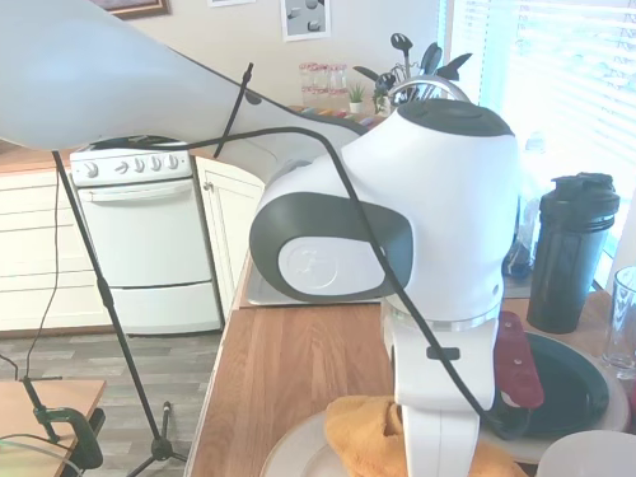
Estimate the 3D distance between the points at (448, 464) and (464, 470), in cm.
1.2
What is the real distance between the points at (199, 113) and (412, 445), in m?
0.299
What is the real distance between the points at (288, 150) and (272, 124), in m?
0.026
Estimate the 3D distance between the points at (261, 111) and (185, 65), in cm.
6.7
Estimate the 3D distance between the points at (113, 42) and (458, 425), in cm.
33.9
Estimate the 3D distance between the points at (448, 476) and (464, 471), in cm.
1.2
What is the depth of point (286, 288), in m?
0.340
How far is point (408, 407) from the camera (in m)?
0.347
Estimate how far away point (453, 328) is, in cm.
34.6
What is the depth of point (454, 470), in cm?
34.8
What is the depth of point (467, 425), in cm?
33.4
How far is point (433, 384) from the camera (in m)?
0.330
